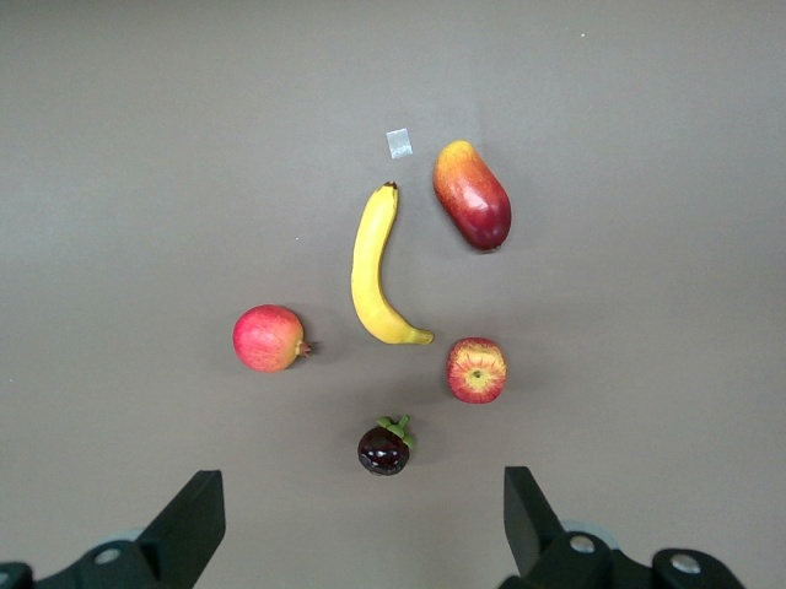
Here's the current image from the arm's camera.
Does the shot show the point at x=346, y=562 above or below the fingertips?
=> Below.
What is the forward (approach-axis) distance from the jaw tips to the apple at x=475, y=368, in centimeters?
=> 34.5 cm.
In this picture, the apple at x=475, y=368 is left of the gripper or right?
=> Right.
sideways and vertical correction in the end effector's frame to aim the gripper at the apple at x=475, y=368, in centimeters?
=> 9.4 cm right; 4.2 cm down.
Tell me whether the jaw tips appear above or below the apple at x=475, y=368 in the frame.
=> Below.
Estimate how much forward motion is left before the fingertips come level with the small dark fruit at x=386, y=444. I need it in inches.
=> 14.6 in.
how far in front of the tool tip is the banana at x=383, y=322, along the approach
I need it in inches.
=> 14.8 in.
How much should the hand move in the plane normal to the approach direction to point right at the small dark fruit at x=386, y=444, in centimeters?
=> 0.3 cm left; 13.8 cm down.
